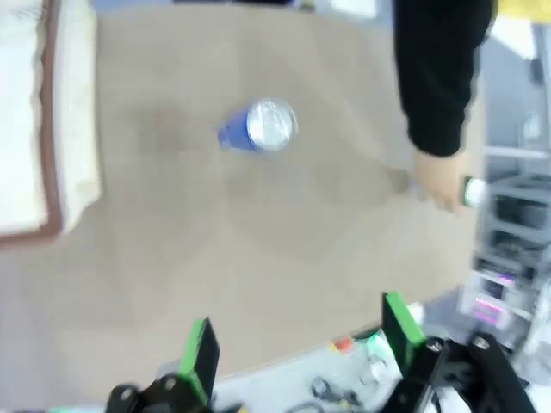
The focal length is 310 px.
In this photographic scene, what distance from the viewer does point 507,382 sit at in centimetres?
7.0

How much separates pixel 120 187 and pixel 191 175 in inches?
3.77

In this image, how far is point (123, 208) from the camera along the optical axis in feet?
1.225

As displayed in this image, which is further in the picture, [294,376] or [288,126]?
[294,376]

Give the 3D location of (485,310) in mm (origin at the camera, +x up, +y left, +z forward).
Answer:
(-862, -1821, 2199)

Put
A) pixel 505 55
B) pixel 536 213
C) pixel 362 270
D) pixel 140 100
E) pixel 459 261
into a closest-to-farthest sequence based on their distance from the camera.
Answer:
pixel 140 100 < pixel 362 270 < pixel 459 261 < pixel 536 213 < pixel 505 55

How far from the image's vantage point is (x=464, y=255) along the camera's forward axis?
0.709 m

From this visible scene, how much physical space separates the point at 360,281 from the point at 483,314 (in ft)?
8.104

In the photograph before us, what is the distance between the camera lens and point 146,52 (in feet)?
1.125

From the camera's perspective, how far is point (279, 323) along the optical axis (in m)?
0.509

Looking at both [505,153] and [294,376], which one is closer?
[294,376]

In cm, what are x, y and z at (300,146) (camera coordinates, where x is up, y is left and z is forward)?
(9.7, -3.6, 45.7)

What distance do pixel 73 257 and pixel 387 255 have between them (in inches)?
21.32

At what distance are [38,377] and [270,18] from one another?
0.674 meters

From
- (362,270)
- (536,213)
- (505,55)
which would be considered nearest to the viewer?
(362,270)

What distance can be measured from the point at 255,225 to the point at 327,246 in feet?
0.448

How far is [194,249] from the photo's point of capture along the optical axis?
424 mm

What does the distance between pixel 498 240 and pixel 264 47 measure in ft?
8.768

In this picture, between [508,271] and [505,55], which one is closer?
[508,271]

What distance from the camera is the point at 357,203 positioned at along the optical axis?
52.2 centimetres

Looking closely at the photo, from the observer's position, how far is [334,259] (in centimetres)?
52.7

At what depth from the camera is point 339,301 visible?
1.818 feet

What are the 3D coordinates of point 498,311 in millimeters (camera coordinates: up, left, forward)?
(-856, -1894, 2080)
